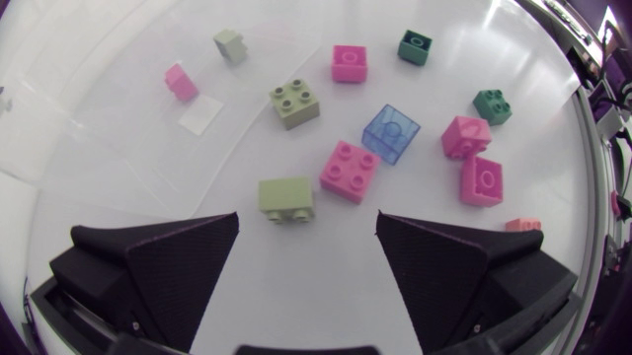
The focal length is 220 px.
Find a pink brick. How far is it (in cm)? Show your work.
Pixel: (348, 173)
Opposite edges: (327, 161), (370, 181)
Size in the image = sqrt((370 - 327)^2 + (181 - 161)^2) = 47 px
Physical size ≈ 3.1 cm
Depth = focal length * physical size / size in the image = 220 * 3.1 / 47 = 14.5 cm
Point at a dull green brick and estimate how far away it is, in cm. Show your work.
Pixel: (286, 202)
Opposite edges: (258, 203), (313, 198)
Size in the image = sqrt((313 - 258)^2 + (203 - 198)^2) = 55 px
Physical size ≈ 3.2 cm
Depth = focal length * physical size / size in the image = 220 * 3.2 / 55 = 12.8 cm
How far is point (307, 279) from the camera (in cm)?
13.5
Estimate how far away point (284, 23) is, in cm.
25.3
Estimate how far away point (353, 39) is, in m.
0.225
